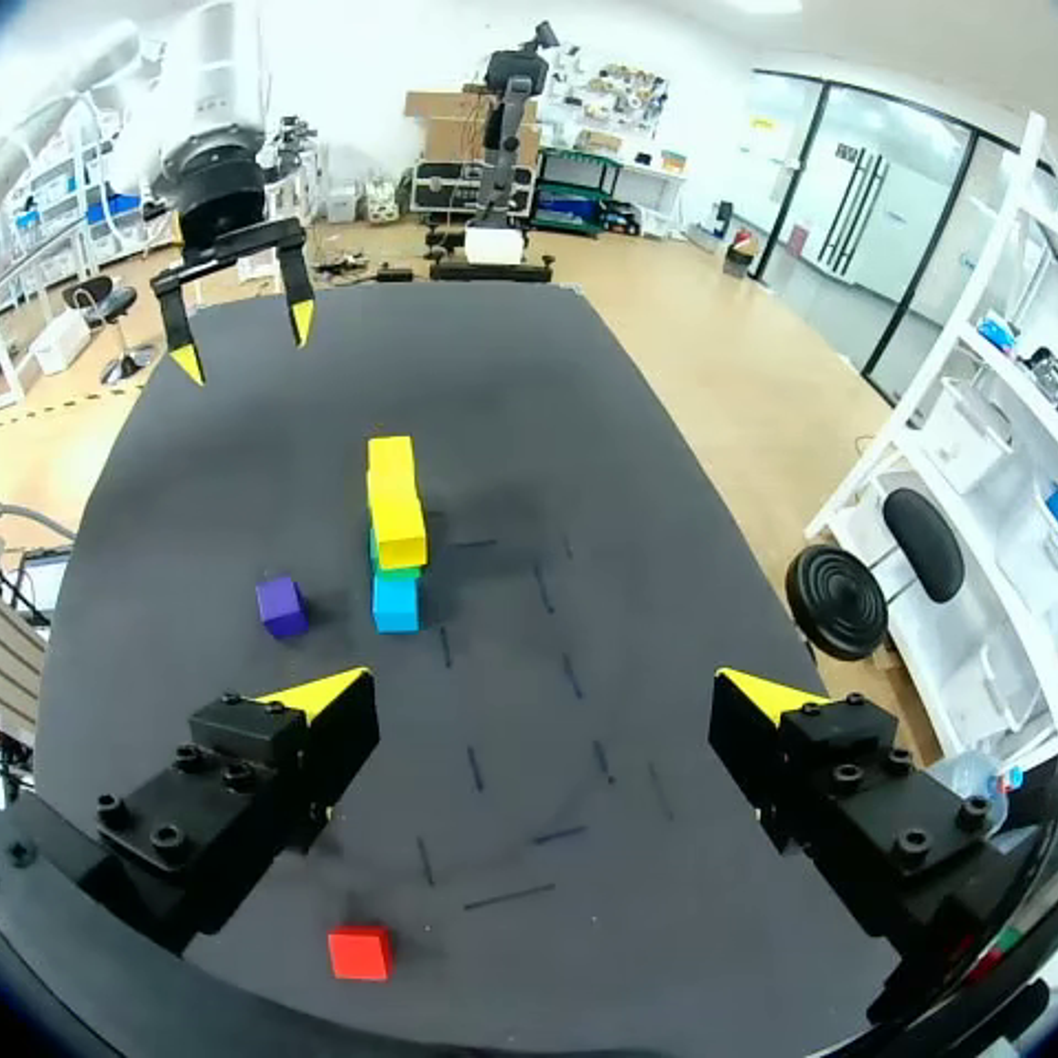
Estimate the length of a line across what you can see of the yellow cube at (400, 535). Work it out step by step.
True span ≈ 4.6 cm
Edge pixels: (394, 494), (405, 568)
Span in the image = √((405 − 394)² + (568 − 494)²) = 75 px
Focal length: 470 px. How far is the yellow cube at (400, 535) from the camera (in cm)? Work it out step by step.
Distance from the camera = focal length × true span / span in the image = 470 × 4.6 / 75 = 28.8 cm
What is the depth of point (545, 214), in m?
3.33
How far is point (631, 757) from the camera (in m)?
0.29
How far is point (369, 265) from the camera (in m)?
2.42
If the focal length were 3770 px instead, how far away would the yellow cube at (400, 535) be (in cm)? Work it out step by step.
Distance from the camera = focal length × true span / span in the image = 3770 × 4.6 / 75 = 231.2 cm
